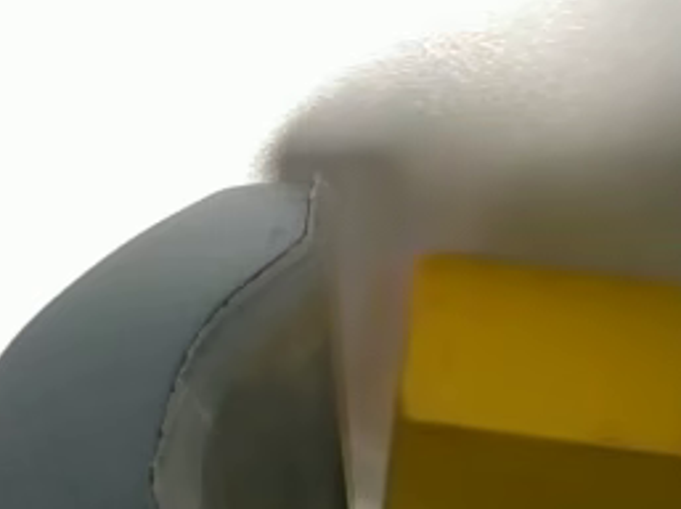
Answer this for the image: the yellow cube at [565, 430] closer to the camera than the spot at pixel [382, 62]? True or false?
true
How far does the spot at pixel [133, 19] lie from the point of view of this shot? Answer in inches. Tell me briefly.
The range from the camera to the spot at pixel [133, 19] is 5.5 inches.
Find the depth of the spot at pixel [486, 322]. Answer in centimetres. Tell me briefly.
The camera is separated from the spot at pixel [486, 322] by 13.4 centimetres.
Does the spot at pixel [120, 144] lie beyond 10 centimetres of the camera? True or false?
true
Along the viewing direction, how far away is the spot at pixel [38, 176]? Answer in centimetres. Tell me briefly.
Seen from the camera, the spot at pixel [38, 176] lies at a depth of 15.2 centimetres.
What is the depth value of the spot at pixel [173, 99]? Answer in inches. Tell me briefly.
From where the picture was taken, the spot at pixel [173, 99] is about 5.6 inches away.
